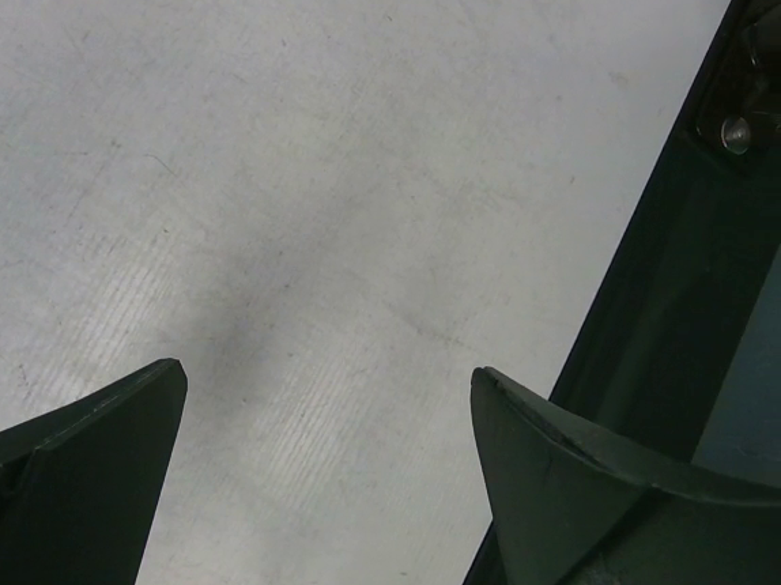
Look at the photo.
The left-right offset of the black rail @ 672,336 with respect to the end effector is 25 centimetres to the right.
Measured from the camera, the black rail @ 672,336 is 40 centimetres away.
